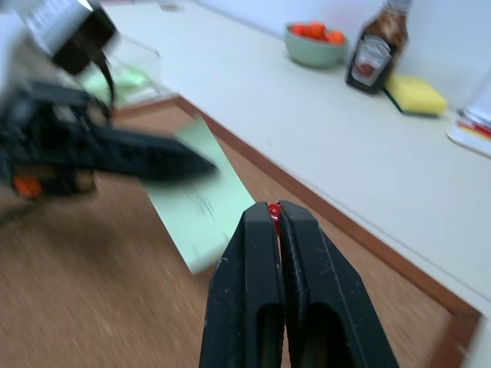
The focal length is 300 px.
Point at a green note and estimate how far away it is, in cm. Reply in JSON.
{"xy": [200, 210], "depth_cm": 17.4}
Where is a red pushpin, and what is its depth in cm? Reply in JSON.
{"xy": [273, 207], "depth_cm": 9.4}
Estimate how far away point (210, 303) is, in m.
0.06
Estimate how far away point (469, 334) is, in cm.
20.3
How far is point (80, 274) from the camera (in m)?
0.20
